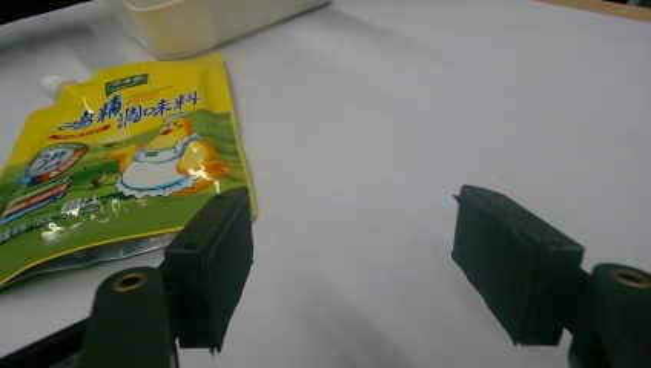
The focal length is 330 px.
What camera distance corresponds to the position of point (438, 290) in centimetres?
14.7

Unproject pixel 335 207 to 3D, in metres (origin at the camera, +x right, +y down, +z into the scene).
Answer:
(0.006, 0.013, 0.183)

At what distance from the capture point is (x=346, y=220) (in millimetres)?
177

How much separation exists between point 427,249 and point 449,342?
0.141 feet

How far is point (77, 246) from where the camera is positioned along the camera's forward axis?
156mm

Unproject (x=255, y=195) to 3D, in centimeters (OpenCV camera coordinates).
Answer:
(-4.0, 0.7, 19.4)

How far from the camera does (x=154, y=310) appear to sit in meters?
0.06

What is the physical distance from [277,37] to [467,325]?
1.001 ft

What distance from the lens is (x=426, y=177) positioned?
0.631 feet

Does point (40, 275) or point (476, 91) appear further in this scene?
point (476, 91)

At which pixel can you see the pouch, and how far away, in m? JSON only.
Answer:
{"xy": [123, 167], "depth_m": 0.188}

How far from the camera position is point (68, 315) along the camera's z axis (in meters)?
0.15

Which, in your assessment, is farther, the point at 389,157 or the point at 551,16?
the point at 551,16

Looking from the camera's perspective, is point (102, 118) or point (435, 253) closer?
point (435, 253)

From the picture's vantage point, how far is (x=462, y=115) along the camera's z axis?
22.7 cm

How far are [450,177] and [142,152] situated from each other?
182 millimetres

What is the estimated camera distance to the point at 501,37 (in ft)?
0.97

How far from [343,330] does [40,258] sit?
143mm
